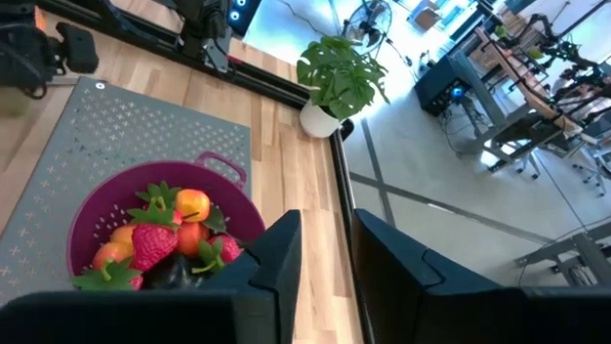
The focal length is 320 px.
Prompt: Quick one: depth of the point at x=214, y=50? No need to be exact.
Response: Its depth is about 70 cm.

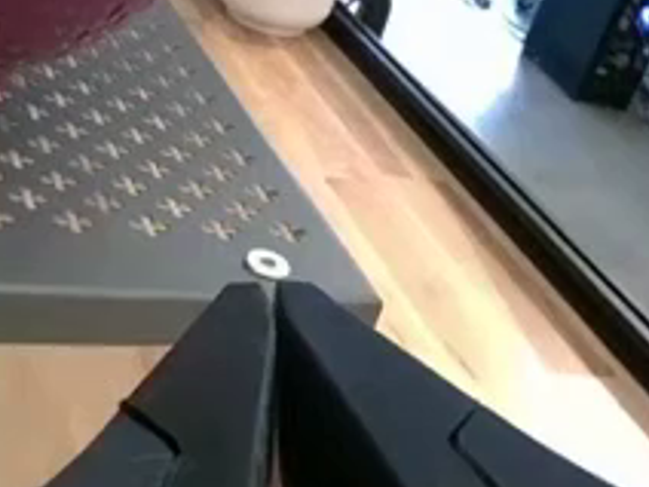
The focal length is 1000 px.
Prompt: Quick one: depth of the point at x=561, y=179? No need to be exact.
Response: Its depth is about 316 cm.

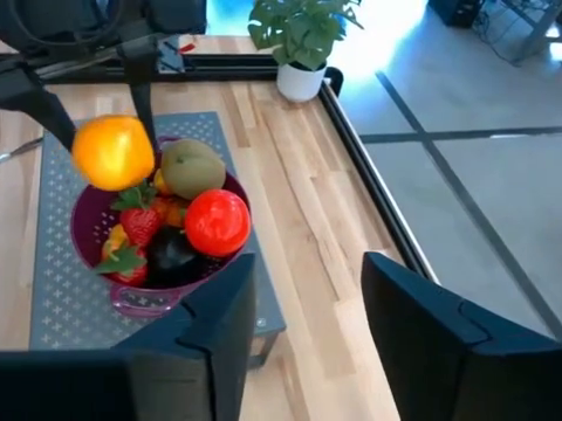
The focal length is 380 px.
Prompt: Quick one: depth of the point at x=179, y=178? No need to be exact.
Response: Its depth is about 32 cm.

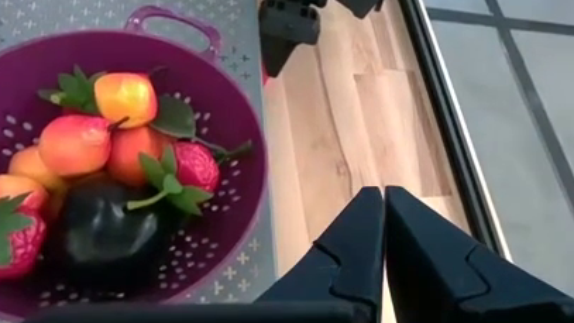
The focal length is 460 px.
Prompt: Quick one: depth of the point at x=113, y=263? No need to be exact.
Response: Its depth is about 22 cm.

